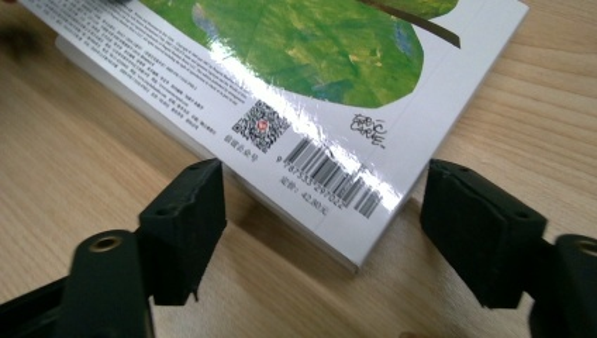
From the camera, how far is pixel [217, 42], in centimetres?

11.7 centimetres

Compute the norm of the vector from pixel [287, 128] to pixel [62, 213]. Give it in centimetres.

9.3 centimetres

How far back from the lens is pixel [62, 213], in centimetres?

11.7 centimetres

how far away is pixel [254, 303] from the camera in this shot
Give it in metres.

0.097 metres

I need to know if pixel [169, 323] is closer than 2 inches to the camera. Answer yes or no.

no

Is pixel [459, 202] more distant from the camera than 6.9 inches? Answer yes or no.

no

